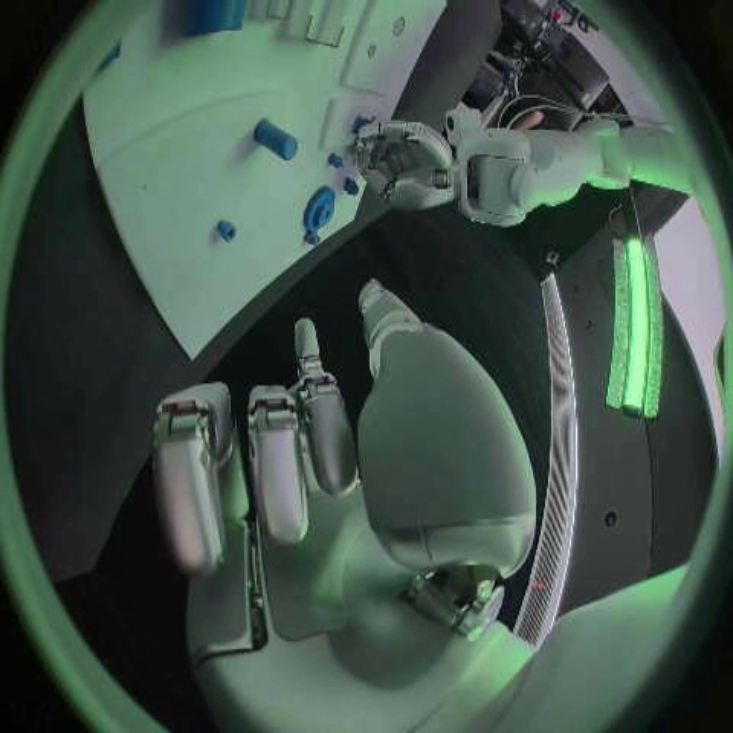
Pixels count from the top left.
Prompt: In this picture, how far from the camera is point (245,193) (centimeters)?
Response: approx. 14.5 cm

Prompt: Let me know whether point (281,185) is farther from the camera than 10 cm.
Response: yes

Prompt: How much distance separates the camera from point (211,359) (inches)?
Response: approx. 10.7 in

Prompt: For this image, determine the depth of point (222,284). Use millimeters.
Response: approx. 197 mm

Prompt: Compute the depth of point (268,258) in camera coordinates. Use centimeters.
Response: approx. 25.5 cm

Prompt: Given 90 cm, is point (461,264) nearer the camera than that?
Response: no

